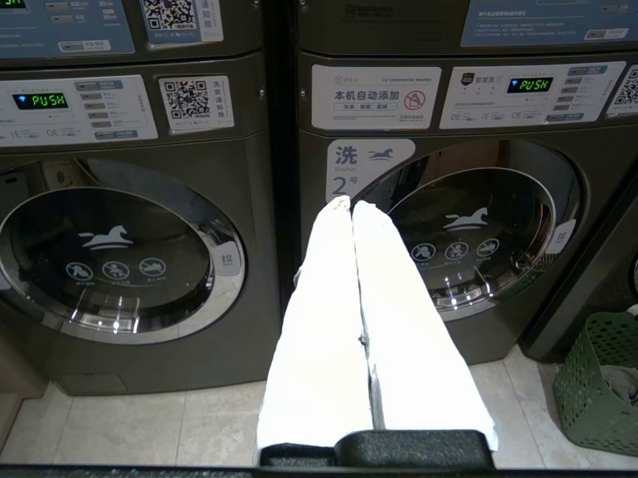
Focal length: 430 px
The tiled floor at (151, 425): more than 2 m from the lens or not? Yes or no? no
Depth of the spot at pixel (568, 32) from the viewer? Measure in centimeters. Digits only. 62.7
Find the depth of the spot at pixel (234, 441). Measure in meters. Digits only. 1.205
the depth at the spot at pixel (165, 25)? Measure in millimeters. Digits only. 572
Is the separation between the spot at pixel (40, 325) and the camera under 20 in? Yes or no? no
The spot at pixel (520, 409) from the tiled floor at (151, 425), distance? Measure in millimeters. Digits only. 1066
